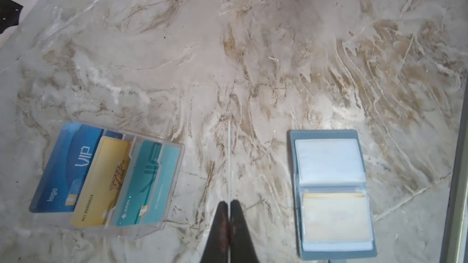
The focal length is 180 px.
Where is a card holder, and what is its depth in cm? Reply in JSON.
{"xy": [332, 201], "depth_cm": 25.1}
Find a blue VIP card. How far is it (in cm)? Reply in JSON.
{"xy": [59, 187], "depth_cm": 19.0}
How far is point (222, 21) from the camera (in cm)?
31.2
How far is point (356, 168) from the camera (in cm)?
26.2
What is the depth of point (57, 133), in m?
0.26
